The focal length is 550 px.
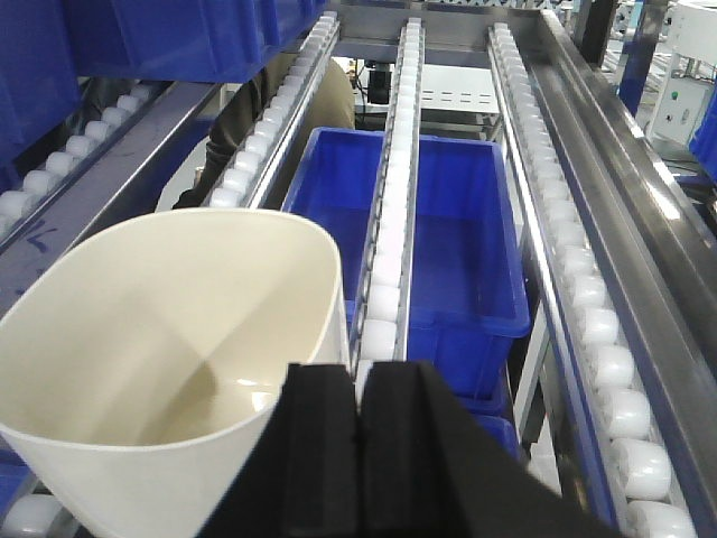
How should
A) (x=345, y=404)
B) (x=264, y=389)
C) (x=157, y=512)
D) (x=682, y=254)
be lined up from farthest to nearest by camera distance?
(x=682, y=254), (x=264, y=389), (x=157, y=512), (x=345, y=404)

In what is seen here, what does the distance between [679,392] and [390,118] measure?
41.3 cm

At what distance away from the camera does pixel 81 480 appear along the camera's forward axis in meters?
0.18

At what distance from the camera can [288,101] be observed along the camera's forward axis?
0.69 metres

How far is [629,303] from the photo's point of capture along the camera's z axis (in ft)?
1.50

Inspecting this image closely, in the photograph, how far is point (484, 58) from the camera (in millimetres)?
944

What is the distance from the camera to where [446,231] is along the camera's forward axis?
40.81 inches

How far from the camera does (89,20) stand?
0.59 meters

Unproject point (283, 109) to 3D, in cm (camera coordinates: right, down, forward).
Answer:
(-8.7, -16.9, 66.4)

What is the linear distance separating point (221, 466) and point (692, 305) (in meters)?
0.33

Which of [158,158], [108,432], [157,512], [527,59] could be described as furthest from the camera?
[527,59]

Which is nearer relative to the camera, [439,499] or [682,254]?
[439,499]

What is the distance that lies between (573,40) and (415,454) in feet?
2.87

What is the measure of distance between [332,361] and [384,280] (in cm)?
18.7

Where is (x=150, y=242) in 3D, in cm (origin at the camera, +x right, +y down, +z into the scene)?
(-10.1, -0.4, 27.4)

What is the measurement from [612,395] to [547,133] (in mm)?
365

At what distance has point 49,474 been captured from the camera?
0.592 ft

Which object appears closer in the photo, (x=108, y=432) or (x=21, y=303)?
(x=21, y=303)

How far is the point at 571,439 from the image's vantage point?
1.157 ft

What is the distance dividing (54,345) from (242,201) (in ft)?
0.90

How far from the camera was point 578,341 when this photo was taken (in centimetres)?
37.6

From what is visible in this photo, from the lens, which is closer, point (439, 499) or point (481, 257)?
point (439, 499)

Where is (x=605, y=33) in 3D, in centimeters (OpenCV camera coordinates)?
(36.7, -32.4, 83.8)
